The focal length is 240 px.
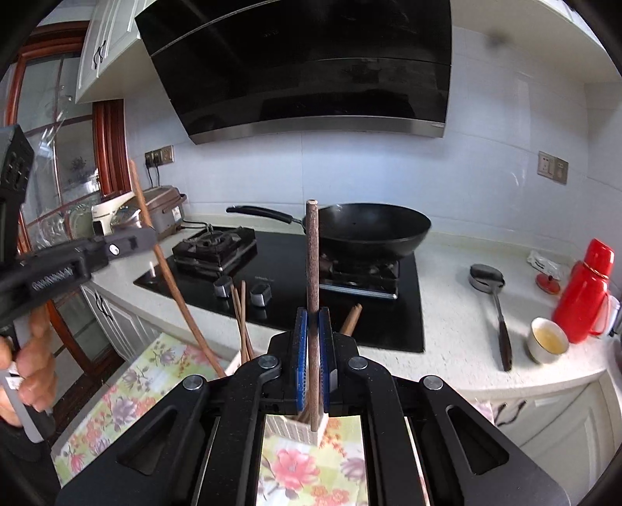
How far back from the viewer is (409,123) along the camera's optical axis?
1.857 ft

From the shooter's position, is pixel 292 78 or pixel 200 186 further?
pixel 200 186

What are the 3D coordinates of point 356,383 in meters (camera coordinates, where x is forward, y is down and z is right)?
(0.074, 0.043, 0.015)

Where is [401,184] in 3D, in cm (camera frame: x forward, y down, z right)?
(74.8, -24.7, 30.3)

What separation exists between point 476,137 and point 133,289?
119.1cm

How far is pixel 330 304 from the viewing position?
51.1 centimetres

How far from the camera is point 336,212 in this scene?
0.665 meters

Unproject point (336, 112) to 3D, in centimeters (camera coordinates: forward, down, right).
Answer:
(60.1, -41.8, 6.8)

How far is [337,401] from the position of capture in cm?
6.7

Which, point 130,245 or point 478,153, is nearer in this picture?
point 130,245

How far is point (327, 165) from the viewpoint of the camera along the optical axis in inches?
31.36

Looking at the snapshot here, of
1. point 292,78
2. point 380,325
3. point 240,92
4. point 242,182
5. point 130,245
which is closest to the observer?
point 130,245

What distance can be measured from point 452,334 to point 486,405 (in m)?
0.186

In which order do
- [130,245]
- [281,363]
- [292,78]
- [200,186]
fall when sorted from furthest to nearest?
[200,186]
[292,78]
[130,245]
[281,363]

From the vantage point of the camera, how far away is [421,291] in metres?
0.537

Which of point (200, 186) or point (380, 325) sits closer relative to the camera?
point (380, 325)

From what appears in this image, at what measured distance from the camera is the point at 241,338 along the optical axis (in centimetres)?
33.1

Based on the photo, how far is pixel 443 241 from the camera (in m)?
0.768

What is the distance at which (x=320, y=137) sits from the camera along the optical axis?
29.80 inches

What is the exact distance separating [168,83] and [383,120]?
0.736 m

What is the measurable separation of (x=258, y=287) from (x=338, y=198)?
18.86 inches

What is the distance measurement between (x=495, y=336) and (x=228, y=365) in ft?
1.918

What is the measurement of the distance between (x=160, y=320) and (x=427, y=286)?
26.04 inches
